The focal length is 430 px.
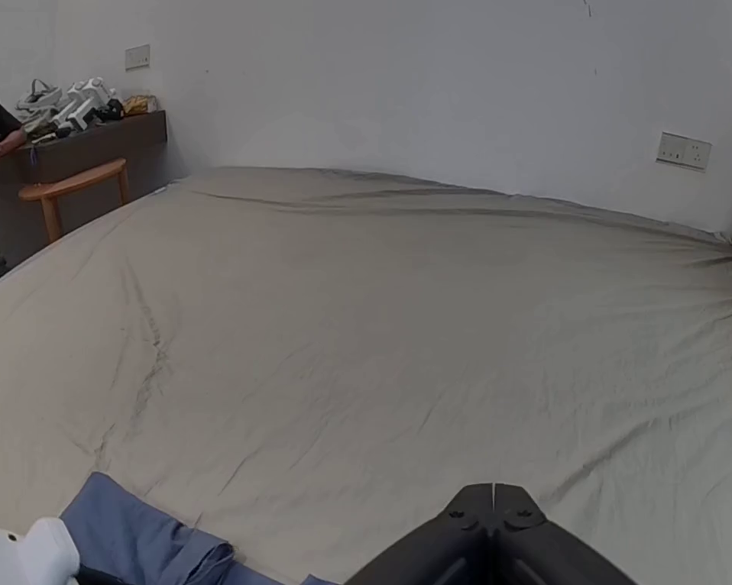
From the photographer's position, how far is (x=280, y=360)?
25.40 inches

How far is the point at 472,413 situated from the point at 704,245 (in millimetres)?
1033

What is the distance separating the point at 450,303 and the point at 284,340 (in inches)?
11.62

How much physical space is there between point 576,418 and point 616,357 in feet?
0.559

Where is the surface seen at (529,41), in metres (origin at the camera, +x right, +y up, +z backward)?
(0.447, 0.775, -1.111)

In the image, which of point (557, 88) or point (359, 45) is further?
point (359, 45)

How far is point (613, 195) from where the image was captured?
1215 mm

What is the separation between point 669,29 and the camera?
913 mm

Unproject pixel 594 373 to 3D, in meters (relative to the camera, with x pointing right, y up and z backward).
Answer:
(0.333, -0.122, -0.570)

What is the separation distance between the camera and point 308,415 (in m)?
0.543

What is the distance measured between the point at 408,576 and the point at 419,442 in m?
0.445

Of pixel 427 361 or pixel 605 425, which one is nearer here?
pixel 605 425

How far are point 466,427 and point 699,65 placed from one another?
4.224 ft

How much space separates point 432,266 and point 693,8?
113.3cm

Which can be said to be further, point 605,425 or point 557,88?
point 557,88

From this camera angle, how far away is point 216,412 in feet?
1.819

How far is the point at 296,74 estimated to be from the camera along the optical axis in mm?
1437

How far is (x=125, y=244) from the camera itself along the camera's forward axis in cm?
106.4

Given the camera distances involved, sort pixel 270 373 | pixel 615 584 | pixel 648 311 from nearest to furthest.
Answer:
1. pixel 615 584
2. pixel 270 373
3. pixel 648 311

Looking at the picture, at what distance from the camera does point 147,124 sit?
1649mm

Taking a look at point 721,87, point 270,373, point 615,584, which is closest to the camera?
point 615,584

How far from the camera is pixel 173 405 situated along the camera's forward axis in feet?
1.849

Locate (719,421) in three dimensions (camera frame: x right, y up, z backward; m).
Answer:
(0.487, -0.188, -0.448)
